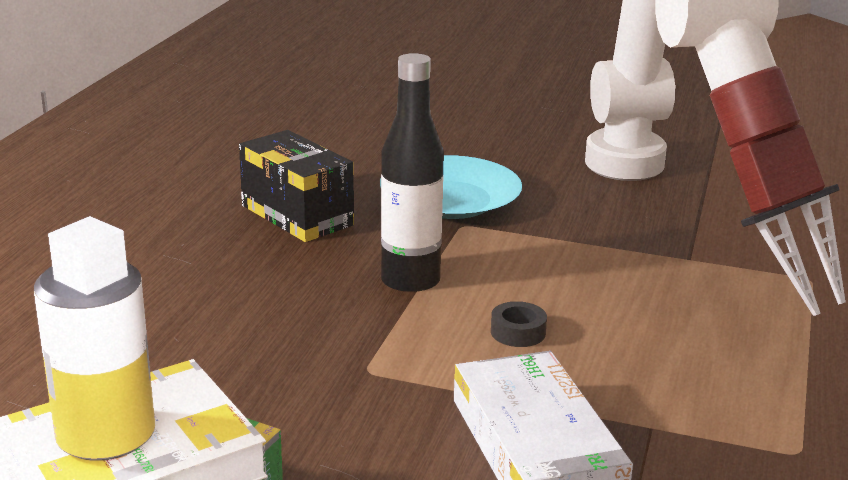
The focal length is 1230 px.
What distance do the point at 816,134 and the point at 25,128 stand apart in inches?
108.17

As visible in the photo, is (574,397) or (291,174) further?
(291,174)

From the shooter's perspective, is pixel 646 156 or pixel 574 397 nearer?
pixel 574 397

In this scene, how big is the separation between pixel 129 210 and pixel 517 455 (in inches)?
24.94

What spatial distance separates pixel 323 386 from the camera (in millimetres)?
1064

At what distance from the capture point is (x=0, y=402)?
103.3cm

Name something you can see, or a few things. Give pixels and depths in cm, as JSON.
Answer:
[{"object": "can", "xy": [96, 366], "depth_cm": 77.0}, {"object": "cube", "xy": [88, 255], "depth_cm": 74.7}]

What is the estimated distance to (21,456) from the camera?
0.808 meters

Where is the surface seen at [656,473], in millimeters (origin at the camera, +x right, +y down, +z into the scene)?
(421, 422, 2220)

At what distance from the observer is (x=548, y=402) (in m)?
0.982

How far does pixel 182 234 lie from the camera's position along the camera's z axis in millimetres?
1320

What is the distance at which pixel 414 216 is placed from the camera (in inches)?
46.43

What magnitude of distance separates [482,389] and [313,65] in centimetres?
93.9

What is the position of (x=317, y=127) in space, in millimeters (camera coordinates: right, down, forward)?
(-139, -147, 1606)

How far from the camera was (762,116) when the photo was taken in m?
1.014

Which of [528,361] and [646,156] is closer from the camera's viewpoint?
[528,361]

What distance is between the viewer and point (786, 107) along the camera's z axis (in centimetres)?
101.9

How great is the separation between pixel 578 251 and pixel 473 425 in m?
0.356
